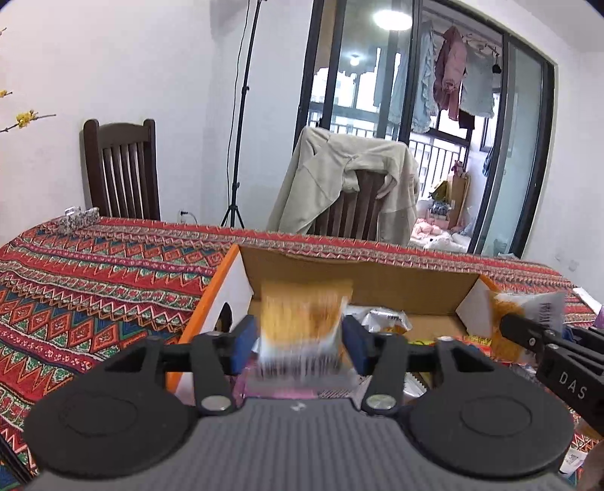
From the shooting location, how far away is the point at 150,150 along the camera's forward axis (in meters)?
0.884

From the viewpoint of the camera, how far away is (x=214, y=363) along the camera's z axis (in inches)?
3.07

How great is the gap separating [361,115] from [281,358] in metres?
2.049

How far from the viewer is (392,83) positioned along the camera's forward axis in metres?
1.710

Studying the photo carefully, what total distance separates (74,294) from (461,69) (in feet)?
9.879

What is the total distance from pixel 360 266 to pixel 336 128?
1.772m

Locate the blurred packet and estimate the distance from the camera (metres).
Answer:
[303,332], 0.136 metres

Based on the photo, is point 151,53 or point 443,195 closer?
point 151,53

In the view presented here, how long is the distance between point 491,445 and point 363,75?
214.6 cm

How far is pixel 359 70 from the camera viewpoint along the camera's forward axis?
1.668m

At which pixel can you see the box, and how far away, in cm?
[362,280], 32.6 cm

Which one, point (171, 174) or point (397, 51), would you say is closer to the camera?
point (171, 174)

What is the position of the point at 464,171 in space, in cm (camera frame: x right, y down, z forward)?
(231.8, -112.5, 337.2)

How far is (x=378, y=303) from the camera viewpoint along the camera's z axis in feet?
1.111

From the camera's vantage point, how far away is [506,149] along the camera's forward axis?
1791mm

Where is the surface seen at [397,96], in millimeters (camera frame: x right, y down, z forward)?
(723, -1137, 1768)

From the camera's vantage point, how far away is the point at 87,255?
1.190 ft

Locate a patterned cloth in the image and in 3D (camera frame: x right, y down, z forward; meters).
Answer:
[94,272], at (-0.295, 0.030, 0.327)

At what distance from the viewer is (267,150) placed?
1.643 m
